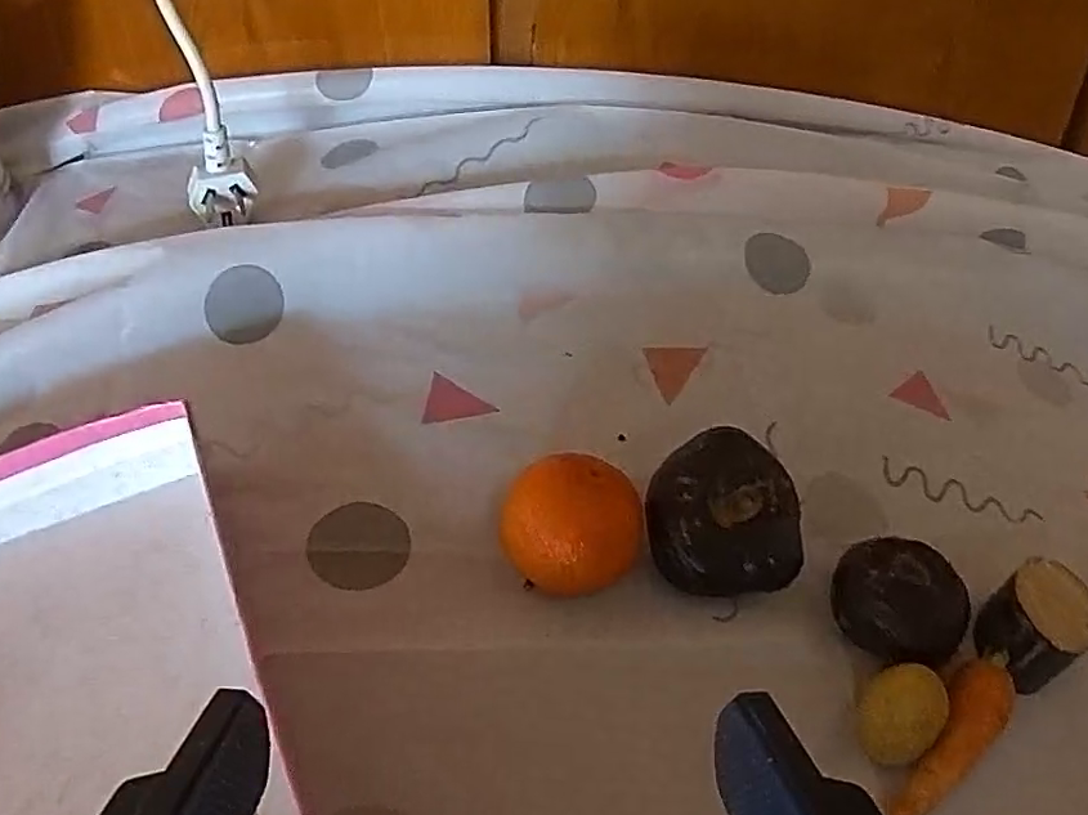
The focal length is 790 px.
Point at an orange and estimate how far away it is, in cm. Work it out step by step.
Pixel: (572, 524)
Edge pixels: (497, 524), (643, 524)
Size in pixels = 643 - 497 = 146 px
Actual size ~ 3.9 cm
Depth = focal length * actual size / size in pixels = 790 * 3.9 / 146 = 21.1 cm
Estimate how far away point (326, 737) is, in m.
0.193
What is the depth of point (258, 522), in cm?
23.5
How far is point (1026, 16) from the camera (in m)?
0.334
